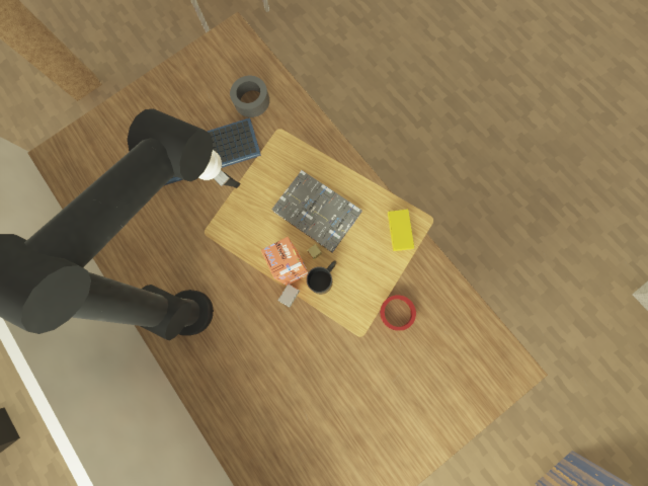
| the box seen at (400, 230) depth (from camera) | 103 centimetres. |
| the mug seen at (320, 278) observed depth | 103 centimetres. |
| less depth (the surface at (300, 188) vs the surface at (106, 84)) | The surface at (300, 188). |
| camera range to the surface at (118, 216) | 54 centimetres. |
